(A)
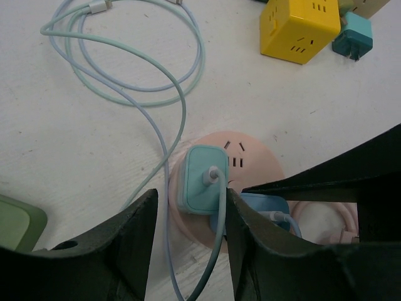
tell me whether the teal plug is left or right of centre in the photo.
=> Right
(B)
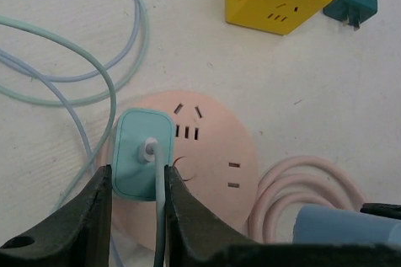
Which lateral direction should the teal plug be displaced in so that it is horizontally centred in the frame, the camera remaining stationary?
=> Right
